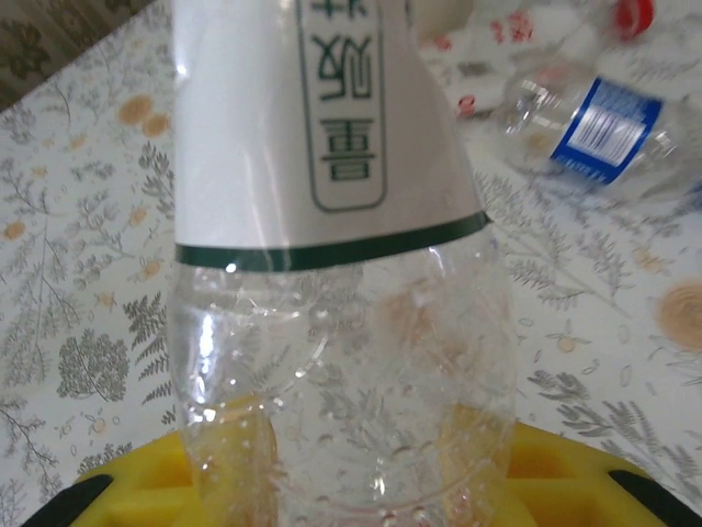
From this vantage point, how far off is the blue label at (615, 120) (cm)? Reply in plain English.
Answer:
From the lens, the blue label at (615, 120) is about 25.0 cm away.
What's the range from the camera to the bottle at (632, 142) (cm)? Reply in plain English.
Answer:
The bottle at (632, 142) is at a depth of 24.9 cm.
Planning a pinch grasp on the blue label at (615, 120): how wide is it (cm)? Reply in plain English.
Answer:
A gripper closing on the blue label at (615, 120) needs an opening of about 4.2 cm.
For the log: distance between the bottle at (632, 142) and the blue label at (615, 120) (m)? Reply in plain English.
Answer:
The distance separating the bottle at (632, 142) and the blue label at (615, 120) is roughly 0.016 m.
